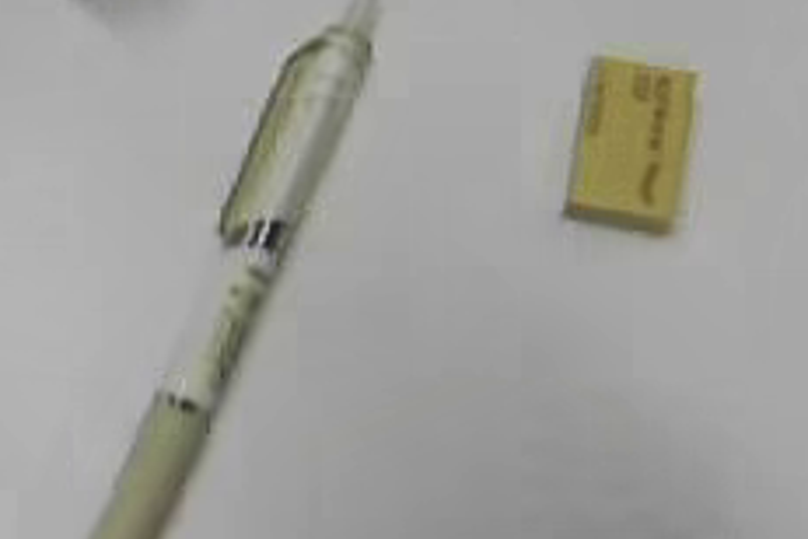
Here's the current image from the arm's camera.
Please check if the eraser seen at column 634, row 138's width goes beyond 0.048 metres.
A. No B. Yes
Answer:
A.
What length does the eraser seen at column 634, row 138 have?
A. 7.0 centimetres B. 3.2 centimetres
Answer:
B.
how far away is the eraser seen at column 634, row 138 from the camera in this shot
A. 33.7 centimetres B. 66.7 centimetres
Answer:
A.
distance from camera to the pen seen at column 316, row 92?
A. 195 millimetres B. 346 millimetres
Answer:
B.
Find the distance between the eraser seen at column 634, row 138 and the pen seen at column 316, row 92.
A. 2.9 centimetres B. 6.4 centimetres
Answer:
B.
